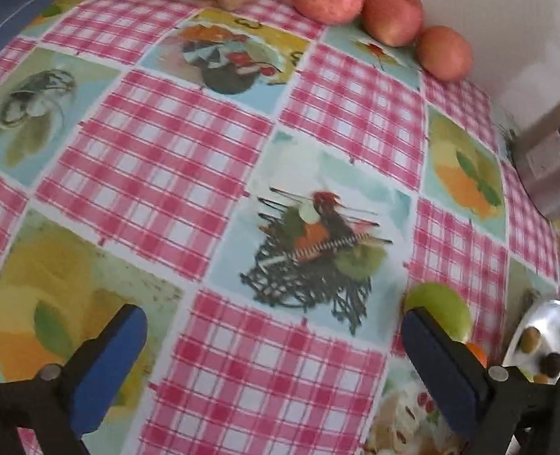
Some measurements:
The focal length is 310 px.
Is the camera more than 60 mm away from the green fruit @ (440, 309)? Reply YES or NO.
YES

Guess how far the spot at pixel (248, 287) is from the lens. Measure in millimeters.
169 mm

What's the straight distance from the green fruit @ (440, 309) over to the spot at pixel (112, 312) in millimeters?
186 mm

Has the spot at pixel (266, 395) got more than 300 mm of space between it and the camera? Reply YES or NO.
NO

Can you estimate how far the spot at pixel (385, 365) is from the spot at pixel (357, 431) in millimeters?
46 mm

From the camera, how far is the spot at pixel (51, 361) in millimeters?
122 mm

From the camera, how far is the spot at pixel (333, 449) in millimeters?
147 mm

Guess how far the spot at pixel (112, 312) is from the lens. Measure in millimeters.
143 mm

